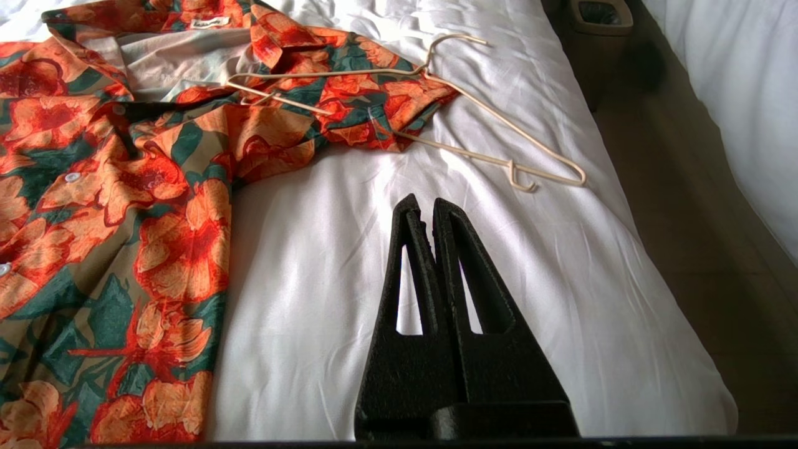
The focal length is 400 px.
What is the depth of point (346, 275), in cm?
31.2
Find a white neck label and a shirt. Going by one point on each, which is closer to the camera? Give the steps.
White neck label: at (201, 24), depth ≈ 57.3 cm
Shirt: at (134, 141), depth ≈ 40.0 cm
Comparison: 40.0 < 57.3
Answer: shirt
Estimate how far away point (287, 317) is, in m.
0.291
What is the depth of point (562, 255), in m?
0.321
